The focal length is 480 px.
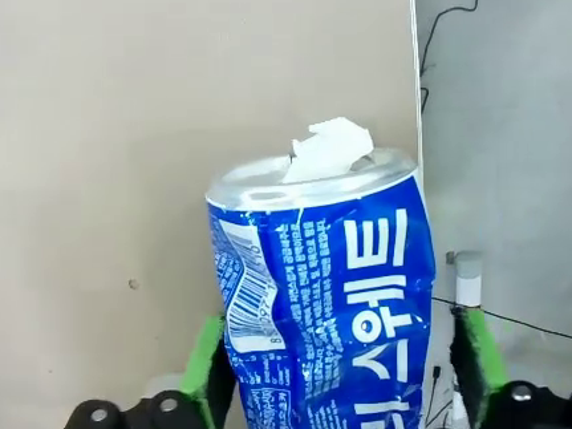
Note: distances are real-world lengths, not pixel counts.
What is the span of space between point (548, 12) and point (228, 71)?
1.014 metres

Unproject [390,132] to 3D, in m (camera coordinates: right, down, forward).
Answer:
(0.030, -0.024, 0.133)

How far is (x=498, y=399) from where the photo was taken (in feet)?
0.320

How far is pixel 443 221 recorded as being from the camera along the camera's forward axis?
1.012 meters

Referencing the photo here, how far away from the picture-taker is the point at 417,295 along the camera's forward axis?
0.098 metres

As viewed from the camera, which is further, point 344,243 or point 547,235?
point 547,235

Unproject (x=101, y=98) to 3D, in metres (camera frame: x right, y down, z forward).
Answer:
(-0.059, -0.035, 0.140)

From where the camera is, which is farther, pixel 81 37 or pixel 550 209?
pixel 550 209

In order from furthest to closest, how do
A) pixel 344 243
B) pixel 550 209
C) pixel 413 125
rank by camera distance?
pixel 550 209, pixel 413 125, pixel 344 243

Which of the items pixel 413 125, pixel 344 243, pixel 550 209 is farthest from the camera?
pixel 550 209

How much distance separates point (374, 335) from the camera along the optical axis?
0.099 m

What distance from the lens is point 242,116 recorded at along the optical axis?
0.449 ft

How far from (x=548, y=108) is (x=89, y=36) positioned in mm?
1026

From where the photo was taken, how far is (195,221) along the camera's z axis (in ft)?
0.482

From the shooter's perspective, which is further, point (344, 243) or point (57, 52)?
point (57, 52)

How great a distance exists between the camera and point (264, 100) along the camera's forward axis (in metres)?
0.135

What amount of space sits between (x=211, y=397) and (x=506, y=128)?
0.992 m

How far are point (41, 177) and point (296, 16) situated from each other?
9.9 centimetres

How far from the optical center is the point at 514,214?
39.03 inches

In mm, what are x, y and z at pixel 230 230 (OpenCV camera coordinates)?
(-12, 3, 99)

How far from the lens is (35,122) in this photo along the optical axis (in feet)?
0.474

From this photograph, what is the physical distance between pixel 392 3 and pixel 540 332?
1.174m

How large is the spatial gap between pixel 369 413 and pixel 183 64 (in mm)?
108
